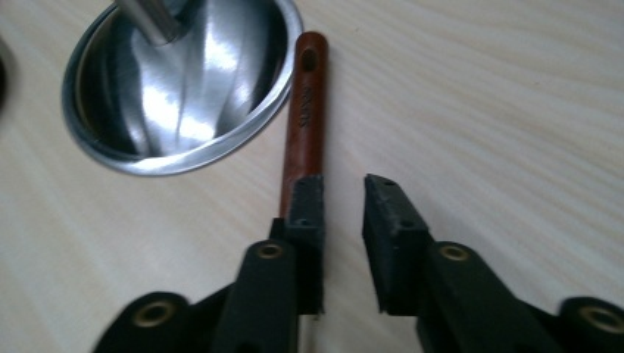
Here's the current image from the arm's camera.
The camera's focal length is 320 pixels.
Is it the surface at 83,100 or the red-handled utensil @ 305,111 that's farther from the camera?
surface at 83,100
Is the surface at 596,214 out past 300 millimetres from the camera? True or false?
false
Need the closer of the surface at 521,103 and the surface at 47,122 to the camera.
surface at 521,103
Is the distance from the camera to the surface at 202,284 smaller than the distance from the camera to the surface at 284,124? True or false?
true
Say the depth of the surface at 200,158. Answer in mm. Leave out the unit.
165
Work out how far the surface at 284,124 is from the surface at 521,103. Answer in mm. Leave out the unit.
116
